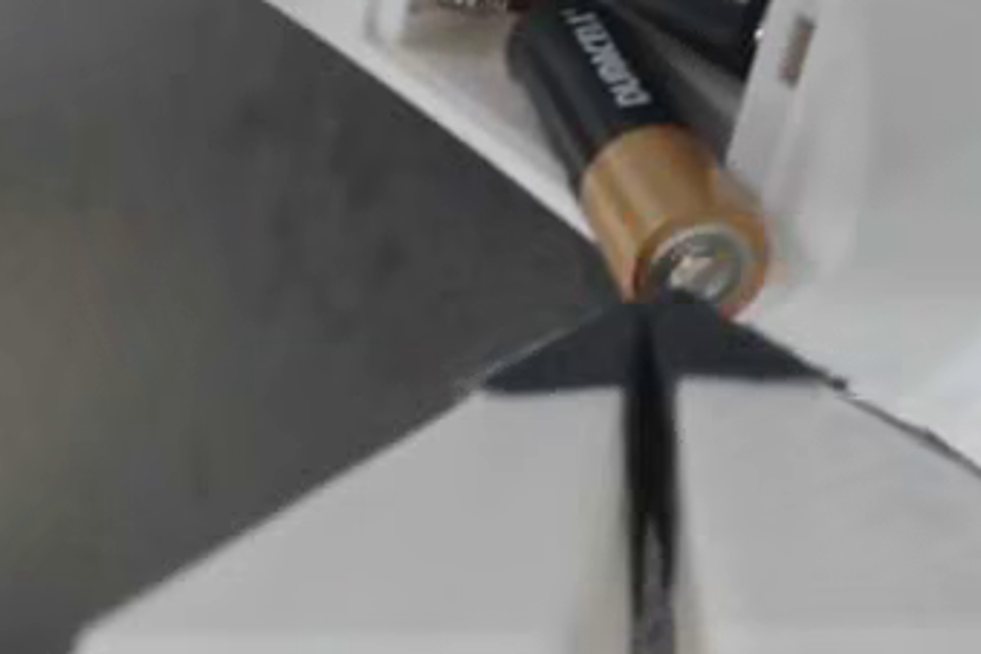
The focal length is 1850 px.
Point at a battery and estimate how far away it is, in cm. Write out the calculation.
Pixel: (678, 227)
Edge pixels: (580, 197), (684, 128)
Span in pixels = sqrt((684 - 580)**2 + (197 - 128)**2) = 125 px
Actual span ~ 1.2 cm
Distance from the camera = focal length * actual span / span in pixels = 1850 * 1.2 / 125 = 17.8 cm
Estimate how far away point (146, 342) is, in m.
0.31
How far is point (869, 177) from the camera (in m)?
0.16
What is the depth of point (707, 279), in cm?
16.6
